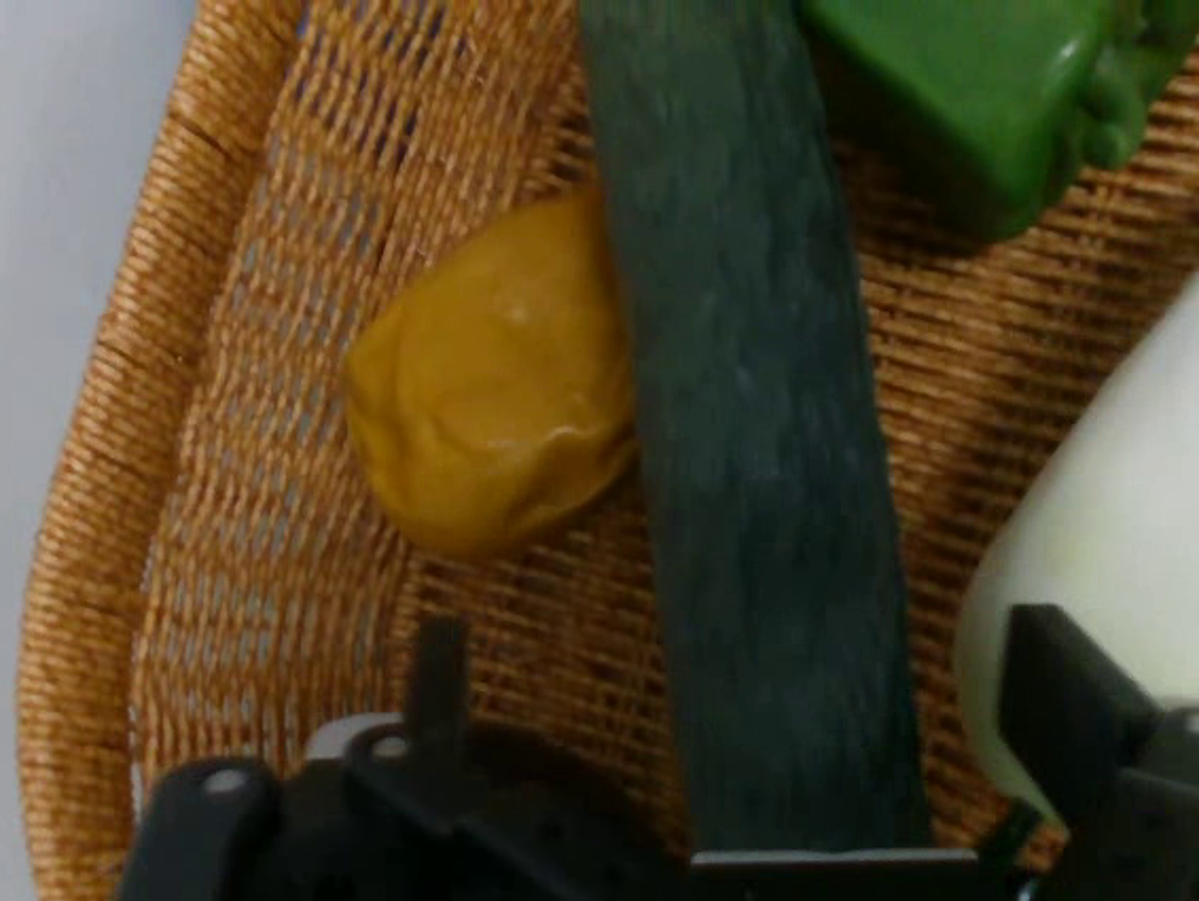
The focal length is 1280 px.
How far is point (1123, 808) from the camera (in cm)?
11.8
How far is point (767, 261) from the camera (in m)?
0.188
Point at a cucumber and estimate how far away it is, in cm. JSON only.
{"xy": [742, 425], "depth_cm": 18.6}
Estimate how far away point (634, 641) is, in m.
0.276
